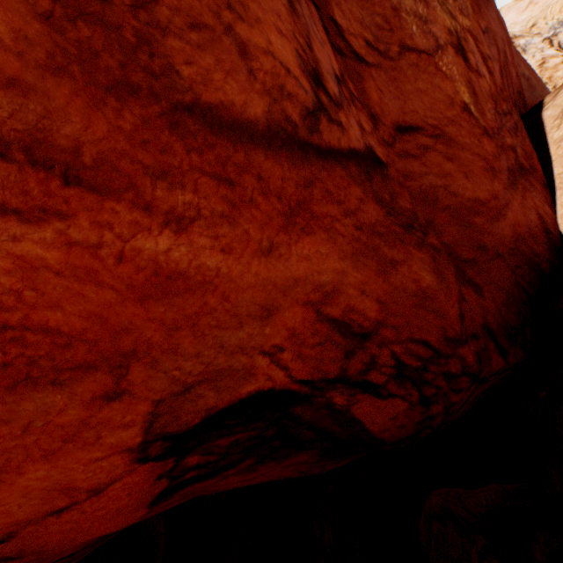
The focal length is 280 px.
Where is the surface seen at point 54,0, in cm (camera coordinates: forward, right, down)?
(108, -87, -108)

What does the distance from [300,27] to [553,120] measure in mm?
4814

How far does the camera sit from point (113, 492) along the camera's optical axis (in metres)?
2.41

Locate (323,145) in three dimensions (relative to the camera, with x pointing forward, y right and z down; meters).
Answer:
(2.12, 0.31, -1.02)

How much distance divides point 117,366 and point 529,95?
33.8ft

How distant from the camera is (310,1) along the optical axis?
2426 mm

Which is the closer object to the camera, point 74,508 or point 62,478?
point 62,478

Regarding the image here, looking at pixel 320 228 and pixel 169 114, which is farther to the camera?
pixel 320 228

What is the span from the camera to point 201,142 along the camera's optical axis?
150 cm

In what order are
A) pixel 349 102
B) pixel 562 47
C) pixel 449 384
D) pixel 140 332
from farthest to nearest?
pixel 562 47 → pixel 449 384 → pixel 349 102 → pixel 140 332

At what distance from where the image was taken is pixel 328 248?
2.25 metres

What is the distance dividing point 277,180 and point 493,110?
390 centimetres

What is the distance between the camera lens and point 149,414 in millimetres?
2111

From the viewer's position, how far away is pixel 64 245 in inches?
48.2

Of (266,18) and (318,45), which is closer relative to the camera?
(266,18)

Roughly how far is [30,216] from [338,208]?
1.91 meters

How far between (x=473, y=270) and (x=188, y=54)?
356 cm

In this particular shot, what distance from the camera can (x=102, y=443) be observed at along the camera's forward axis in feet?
6.65

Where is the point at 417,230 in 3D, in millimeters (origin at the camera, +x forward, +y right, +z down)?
(2930, 1414, -536)

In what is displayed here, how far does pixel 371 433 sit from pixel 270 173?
3.37 meters

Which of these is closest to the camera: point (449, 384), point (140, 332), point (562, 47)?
point (140, 332)

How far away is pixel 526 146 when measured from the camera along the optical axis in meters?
4.41

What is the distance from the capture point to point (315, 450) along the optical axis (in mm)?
3473
